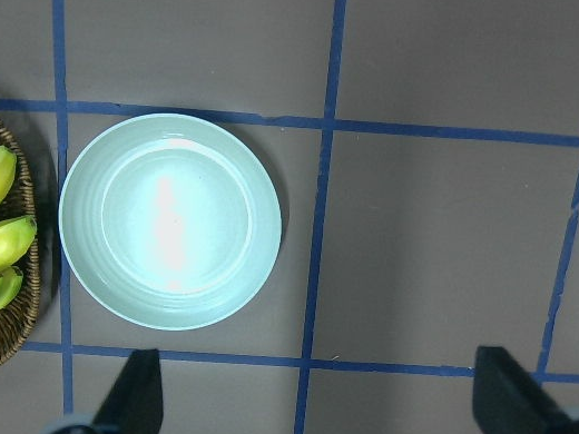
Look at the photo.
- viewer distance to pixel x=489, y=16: 454 mm.
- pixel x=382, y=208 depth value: 489 mm.
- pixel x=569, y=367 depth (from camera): 529 mm.
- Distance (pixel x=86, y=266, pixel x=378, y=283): 274 mm.
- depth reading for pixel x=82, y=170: 452 mm.
